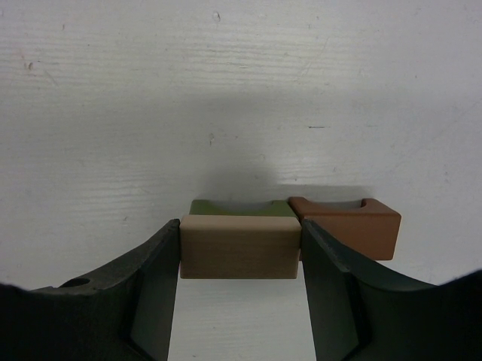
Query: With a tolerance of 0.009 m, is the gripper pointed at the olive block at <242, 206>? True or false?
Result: false
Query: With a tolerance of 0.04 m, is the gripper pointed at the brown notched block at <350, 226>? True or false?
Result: false
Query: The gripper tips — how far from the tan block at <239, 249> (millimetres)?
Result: 16
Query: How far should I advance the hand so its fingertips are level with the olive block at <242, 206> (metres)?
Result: 0.024
